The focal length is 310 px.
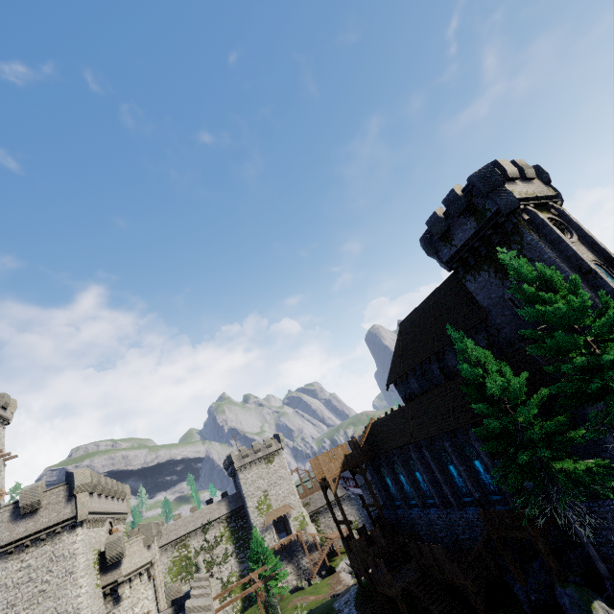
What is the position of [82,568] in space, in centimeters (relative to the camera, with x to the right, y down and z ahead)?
(-1810, 2104, 2470)

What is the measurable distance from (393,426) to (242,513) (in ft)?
141

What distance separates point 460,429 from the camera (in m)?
24.3

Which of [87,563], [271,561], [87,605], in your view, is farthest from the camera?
[271,561]

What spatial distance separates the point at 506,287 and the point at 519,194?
6386mm

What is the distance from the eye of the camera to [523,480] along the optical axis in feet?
51.8

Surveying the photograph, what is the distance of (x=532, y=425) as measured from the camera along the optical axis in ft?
54.5

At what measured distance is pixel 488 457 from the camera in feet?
72.9

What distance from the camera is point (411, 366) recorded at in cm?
3142

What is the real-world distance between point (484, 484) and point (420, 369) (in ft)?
34.8

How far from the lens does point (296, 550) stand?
5522cm

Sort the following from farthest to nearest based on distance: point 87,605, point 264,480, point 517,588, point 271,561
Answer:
point 264,480
point 271,561
point 87,605
point 517,588

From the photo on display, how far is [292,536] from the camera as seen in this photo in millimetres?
54719

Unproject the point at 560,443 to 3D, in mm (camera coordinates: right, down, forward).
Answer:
(12521, 6746, 15148)

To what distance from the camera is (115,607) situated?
2712 cm

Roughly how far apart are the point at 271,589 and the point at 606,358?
46320 mm

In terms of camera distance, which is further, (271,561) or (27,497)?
(271,561)

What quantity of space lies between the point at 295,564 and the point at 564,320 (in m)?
61.8

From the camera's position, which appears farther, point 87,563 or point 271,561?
point 271,561

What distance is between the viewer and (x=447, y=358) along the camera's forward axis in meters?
27.5

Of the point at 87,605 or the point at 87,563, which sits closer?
the point at 87,605

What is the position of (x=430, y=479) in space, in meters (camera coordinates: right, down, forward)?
(11.35, 15.86, 28.27)

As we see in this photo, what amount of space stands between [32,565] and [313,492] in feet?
159
